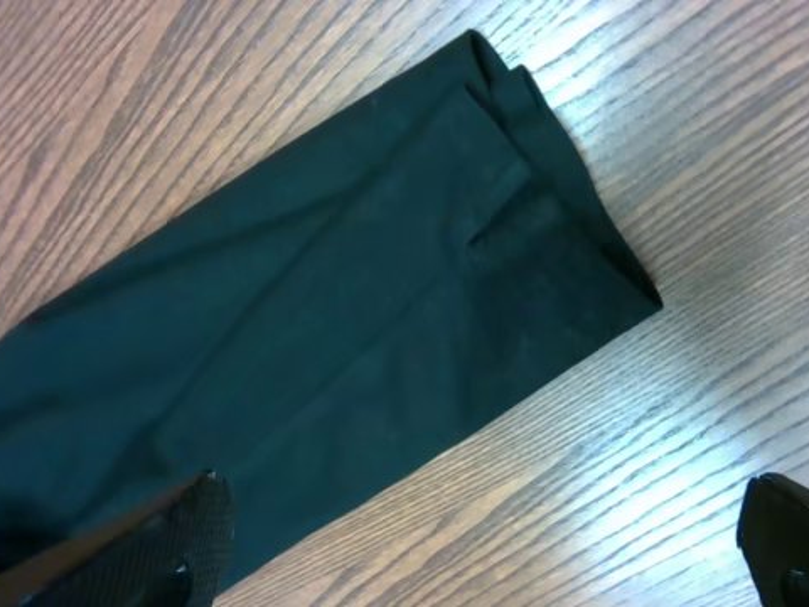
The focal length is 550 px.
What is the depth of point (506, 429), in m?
0.274
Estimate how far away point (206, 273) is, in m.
0.273
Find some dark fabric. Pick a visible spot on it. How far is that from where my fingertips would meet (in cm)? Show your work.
Where the fingertips would meet: at (484, 502), depth ≈ 9.5 cm
Dark fabric: at (383, 285), depth ≈ 25.9 cm
Ahead = object depth - fingertip depth = 25.9 - 9.5 = 16.4 cm
Right of the fingertips ≈ -4.8 cm
Down from the fingertips ≈ -4.2 cm
Distance = √(ahead² + right² + down²) = √(16.4² + (-4.8)² + (-4.2)²) = 17.6 cm
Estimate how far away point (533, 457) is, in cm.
27.5
